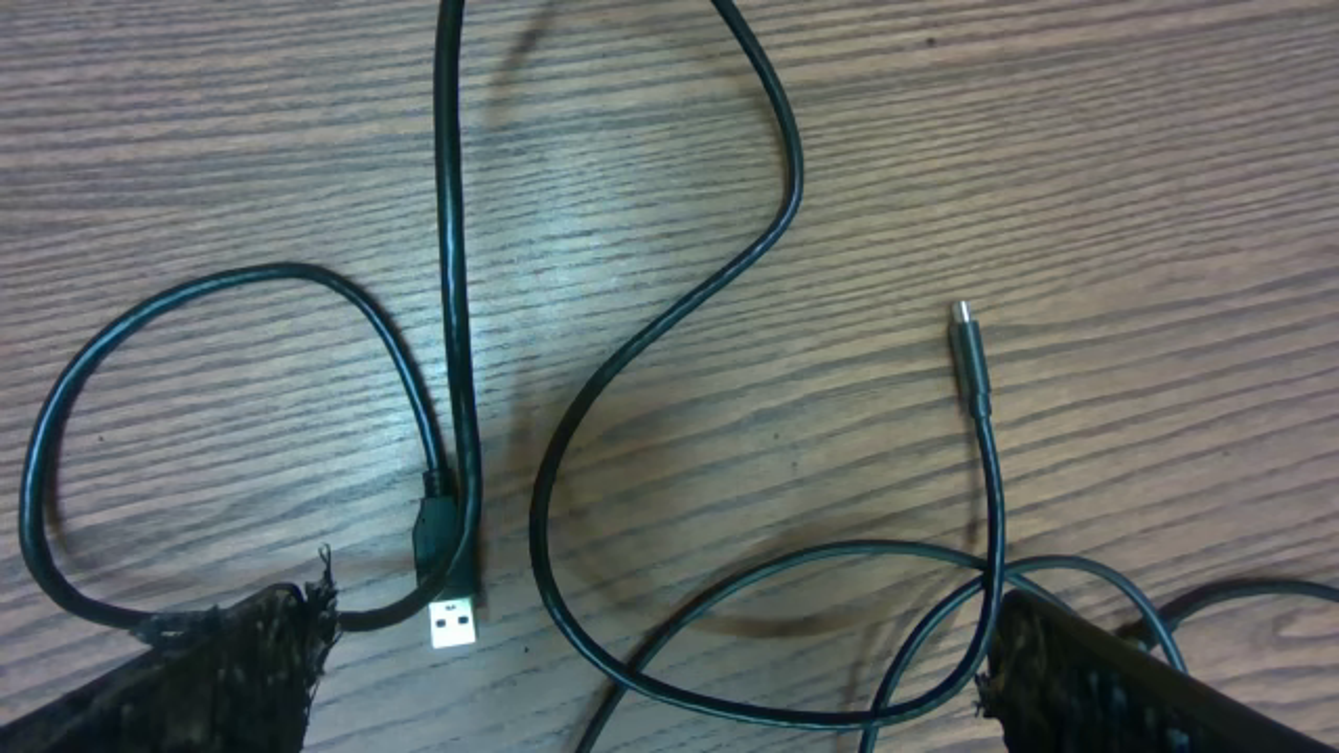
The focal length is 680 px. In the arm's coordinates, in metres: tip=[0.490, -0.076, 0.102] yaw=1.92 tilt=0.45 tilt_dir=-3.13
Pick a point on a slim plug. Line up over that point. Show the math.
Slim plug: at (967, 333)
Going straight down, the gripper lands at: (607, 489)
Offset right in the image ≈ 0.108 m
Offset up in the image ≈ 0.048 m
Image right, in the arm's axes = (cos(yaw), sin(yaw)) = (cos(1.92), sin(1.92)) = (-0.342, 0.940)
Image up, in the arm's axes = (-sin(yaw), cos(yaw)) = (-0.940, -0.342)
Move = offset right × image right + offset up × image up = 0.108 × (-0.342, 0.940) + 0.048 × (-0.940, -0.342) = (-0.082, 0.085) m
New position = tip + move = (0.490, -0.076) + (-0.082, 0.085) = (0.408, 0.009) m
Length of the move = √((-0.082)² + 0.085²) = 0.118 m
Lined up to begin with (within 0.02 m)? 0.118 ≥ 0.02, so no
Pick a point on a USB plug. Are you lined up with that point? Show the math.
USB plug: at (446, 620)
Going straight down, the gripper lands at: (607, 489)
Offset right in the image ≈ -0.044 m
Offset up in the image ≈ -0.033 m
Image right, in the arm's axes = (cos(yaw), sin(yaw)) = (cos(1.92), sin(1.92)) = (-0.342, 0.940)
Image up, in the arm's axes = (-sin(yaw), cos(yaw)) = (-0.940, -0.342)
Move = offset right × image right + offset up × image up = -0.044 × (-0.342, 0.940) + (-0.033) × (-0.940, -0.342) = (0.046, -0.030) m
New position = tip + move = (0.490, -0.076) + (0.046, -0.030) = (0.536, -0.106) m
Length of the move = √(0.046² + (-0.030)²) = 0.055 m
Lined up (within 0.02 m)? 0.055 ≥ 0.02, so no
